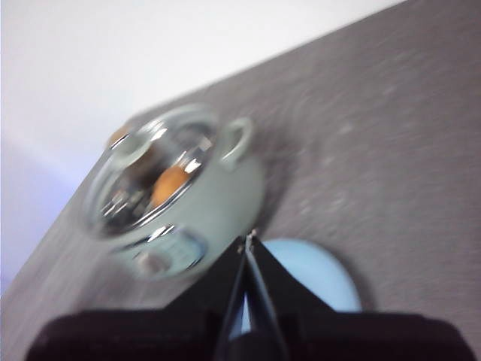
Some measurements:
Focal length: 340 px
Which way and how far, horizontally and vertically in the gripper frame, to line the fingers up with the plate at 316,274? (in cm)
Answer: Right 7.6 centimeters, down 15.7 centimeters.
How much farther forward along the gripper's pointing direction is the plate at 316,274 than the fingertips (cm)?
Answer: ~19.1 centimeters.
